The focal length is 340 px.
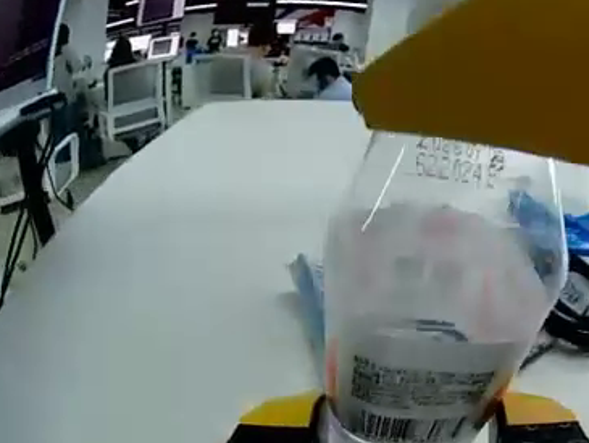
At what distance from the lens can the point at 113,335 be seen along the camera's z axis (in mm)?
206

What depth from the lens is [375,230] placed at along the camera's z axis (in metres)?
0.066

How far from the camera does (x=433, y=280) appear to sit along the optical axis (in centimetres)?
6.4

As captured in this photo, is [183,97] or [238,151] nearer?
[238,151]

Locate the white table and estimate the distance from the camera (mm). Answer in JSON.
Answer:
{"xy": [157, 272], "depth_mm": 267}

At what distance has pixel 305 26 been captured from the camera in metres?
5.252

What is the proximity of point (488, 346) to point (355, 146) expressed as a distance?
51.8 cm

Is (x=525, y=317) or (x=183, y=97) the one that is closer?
(x=525, y=317)

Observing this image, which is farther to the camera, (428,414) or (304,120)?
(304,120)

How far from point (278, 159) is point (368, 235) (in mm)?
439

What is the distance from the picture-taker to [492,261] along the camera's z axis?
0.060 meters

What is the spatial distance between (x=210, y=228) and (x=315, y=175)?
17.0 centimetres

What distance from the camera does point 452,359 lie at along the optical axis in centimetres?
6.6

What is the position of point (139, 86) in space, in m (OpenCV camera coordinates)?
(-1.285, -1.039, 2.356)

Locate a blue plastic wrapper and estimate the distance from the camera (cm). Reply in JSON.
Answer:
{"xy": [581, 228], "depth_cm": 24.0}

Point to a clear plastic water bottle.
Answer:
[436,322]

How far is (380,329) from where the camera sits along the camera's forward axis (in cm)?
6.9

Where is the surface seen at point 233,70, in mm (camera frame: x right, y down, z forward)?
(-485, -1038, 2218)

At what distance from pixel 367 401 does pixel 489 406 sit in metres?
0.035

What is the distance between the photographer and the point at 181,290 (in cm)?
24.7
